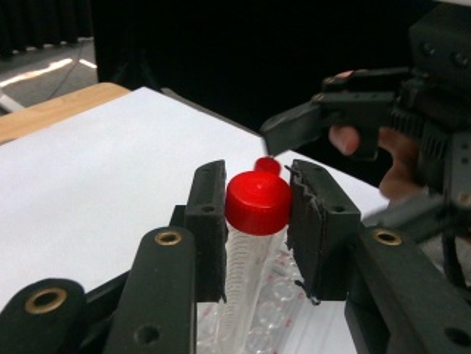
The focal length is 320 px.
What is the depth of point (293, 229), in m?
0.096
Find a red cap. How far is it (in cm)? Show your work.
Position in the image: (259, 191)
Edges: (258, 171), (258, 235)
Apparent size = 235 - 171 = 64 px
Real size: about 1.9 cm
Distance from the camera = focal length * real size / apparent size = 320 * 1.9 / 64 = 9.5 cm
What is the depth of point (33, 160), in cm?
39.5
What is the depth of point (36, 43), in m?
2.074
